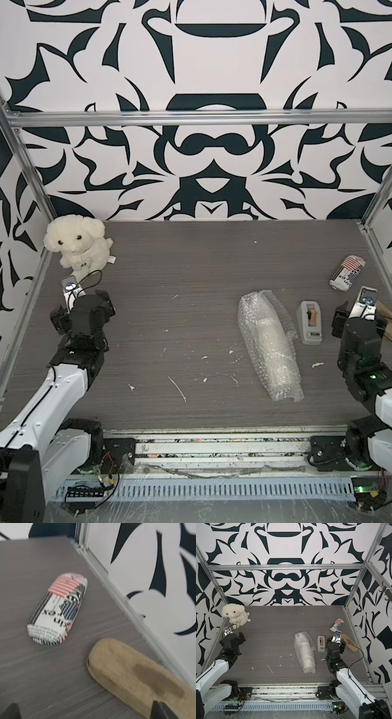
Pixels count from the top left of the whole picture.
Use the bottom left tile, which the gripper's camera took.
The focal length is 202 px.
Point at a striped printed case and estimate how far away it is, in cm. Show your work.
Pixel: (59, 609)
Edge pixels: (41, 600), (75, 617)
Span in the image = sqrt((75 - 41)**2 + (617 - 600)**2) = 38 px
True span ~ 6.0 cm
Depth = focal length * true span / span in the image = 202 * 6.0 / 38 = 31.9 cm
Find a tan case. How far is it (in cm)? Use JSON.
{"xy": [125, 673], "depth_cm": 25.5}
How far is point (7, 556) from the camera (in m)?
0.47
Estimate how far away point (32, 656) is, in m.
0.29
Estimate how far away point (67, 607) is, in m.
0.32
